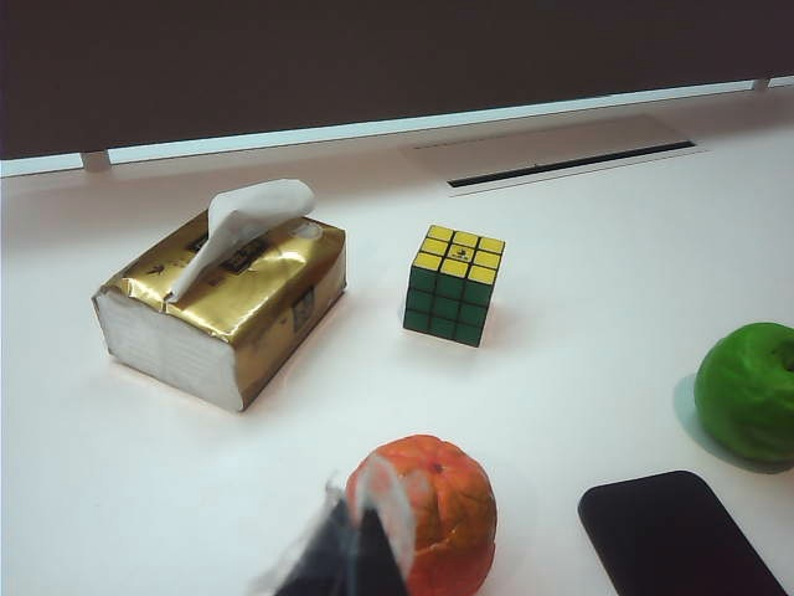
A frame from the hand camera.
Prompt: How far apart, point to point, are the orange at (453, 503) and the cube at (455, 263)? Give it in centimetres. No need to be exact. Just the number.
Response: 18

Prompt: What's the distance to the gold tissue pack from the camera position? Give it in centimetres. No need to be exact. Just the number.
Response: 31

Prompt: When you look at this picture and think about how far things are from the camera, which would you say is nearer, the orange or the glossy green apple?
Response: orange

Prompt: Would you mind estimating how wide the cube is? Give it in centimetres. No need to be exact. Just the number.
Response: 6

